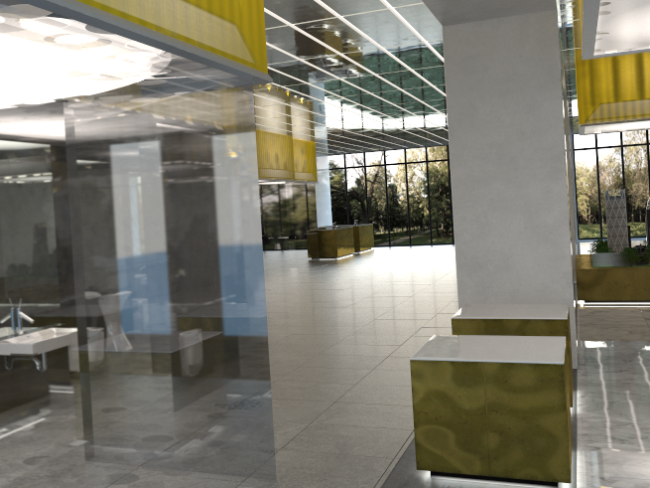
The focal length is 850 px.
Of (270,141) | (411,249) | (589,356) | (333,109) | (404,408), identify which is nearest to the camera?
(404,408)

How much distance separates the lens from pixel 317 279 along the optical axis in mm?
31909

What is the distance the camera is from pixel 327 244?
145 feet

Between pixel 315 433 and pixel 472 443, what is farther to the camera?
pixel 315 433

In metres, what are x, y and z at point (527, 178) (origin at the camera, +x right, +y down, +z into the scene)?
(2.95, -1.01, 14.03)

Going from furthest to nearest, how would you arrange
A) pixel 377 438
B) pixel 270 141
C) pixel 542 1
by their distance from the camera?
pixel 270 141 → pixel 542 1 → pixel 377 438

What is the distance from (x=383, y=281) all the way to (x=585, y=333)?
12857 mm

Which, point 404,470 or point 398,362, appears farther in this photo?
point 398,362

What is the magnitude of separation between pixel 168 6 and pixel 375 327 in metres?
13.4

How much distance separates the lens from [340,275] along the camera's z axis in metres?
33.3

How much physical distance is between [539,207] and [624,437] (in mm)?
4719

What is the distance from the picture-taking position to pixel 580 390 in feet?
41.0

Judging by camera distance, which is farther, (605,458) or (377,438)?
(377,438)

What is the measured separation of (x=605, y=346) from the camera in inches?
630

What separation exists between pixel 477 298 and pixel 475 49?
3.88 metres

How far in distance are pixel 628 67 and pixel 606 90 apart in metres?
0.65

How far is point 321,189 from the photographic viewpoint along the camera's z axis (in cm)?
5302

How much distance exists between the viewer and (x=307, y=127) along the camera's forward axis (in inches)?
1390

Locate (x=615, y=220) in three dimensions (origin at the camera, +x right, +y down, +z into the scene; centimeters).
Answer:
(705, -63, 2385)

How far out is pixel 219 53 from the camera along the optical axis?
7.11 m

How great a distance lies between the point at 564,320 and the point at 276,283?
20322mm

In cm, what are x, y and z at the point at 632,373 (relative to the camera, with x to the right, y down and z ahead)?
(422, 183, 1363)

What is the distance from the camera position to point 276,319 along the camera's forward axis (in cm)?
2071
